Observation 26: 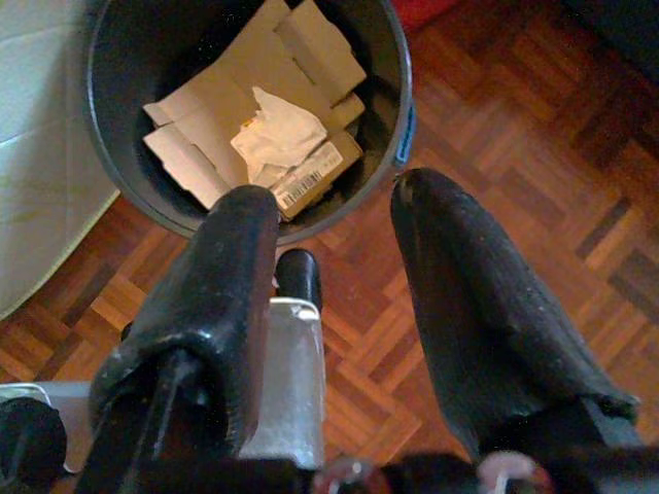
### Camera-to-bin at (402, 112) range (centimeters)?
around 35.3 centimeters

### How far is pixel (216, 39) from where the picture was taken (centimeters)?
around 48.4 centimeters

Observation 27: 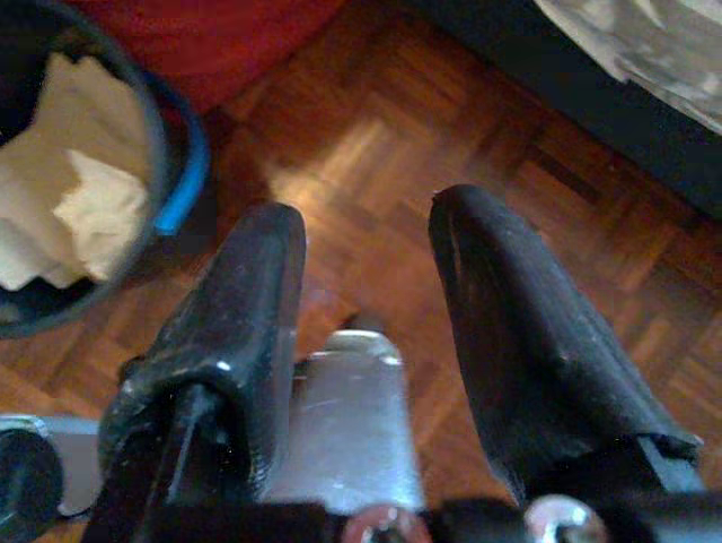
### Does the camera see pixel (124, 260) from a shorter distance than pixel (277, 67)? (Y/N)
Y

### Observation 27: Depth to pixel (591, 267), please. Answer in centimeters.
around 67.9 centimeters

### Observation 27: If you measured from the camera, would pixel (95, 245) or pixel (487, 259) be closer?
pixel (487, 259)

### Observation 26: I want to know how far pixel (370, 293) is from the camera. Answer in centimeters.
around 66.7 centimeters

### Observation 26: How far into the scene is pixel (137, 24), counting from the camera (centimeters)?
around 41.1 centimeters

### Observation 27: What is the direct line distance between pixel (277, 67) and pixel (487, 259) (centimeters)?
around 67.0 centimeters

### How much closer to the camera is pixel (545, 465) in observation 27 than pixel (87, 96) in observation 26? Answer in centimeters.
31.1 centimeters

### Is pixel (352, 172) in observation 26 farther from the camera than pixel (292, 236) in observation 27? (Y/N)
Y

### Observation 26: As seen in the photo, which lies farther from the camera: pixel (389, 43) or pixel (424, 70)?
pixel (424, 70)

